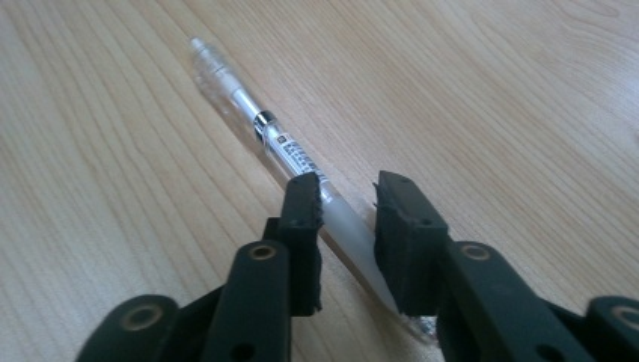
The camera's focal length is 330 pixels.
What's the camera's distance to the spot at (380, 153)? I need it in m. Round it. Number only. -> 0.13
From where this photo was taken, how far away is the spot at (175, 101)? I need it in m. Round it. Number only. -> 0.14
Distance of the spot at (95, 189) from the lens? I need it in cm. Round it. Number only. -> 13
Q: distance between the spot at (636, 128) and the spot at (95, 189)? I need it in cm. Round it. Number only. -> 21
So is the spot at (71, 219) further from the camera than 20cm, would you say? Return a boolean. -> False
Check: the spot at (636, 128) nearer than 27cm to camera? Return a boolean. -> True
